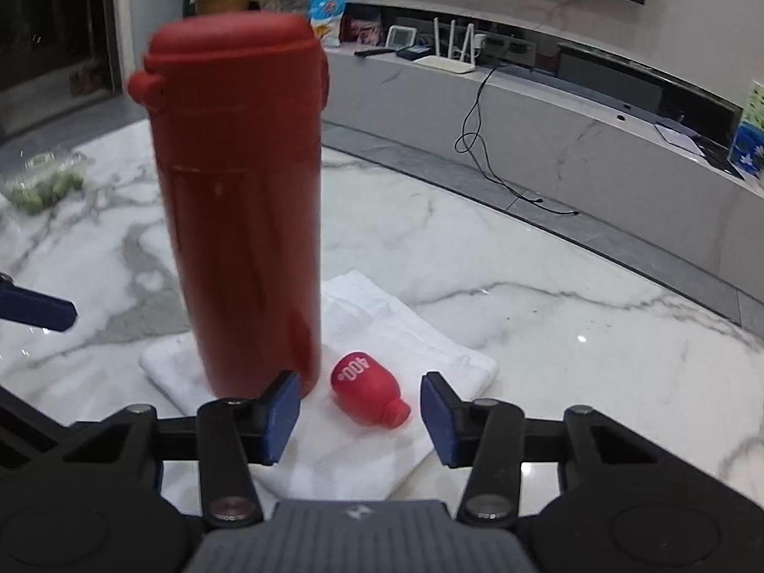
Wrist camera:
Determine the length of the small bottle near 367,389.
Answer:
4 centimeters.
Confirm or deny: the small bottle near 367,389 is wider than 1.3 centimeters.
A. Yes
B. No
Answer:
A.
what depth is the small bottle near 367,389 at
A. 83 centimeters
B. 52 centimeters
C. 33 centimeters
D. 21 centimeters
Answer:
D.
